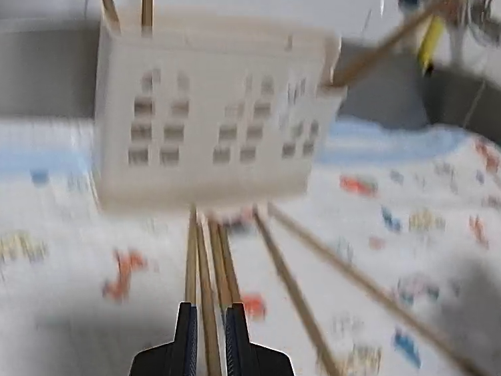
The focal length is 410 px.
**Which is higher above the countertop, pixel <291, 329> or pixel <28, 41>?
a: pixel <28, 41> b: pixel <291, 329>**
a

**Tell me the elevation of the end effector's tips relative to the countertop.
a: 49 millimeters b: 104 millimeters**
b

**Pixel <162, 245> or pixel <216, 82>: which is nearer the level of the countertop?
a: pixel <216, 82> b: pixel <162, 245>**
b

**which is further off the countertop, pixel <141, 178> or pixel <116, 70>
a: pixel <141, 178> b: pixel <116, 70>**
b

